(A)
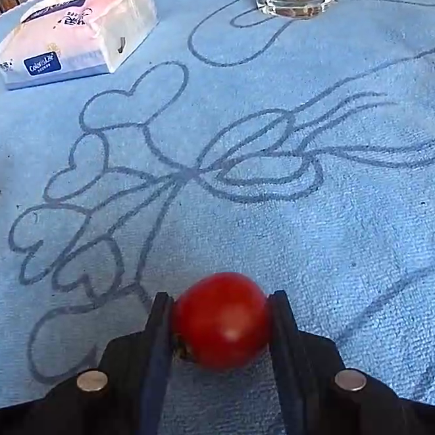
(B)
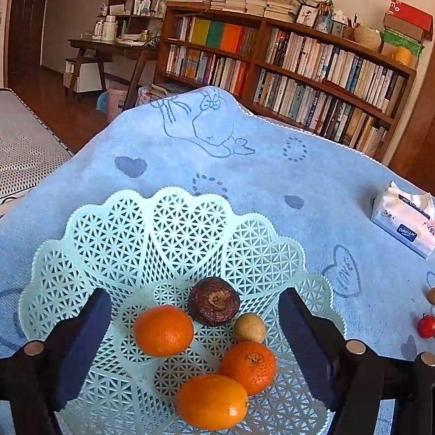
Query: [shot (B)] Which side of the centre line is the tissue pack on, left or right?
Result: Right
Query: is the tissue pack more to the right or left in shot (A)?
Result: Left
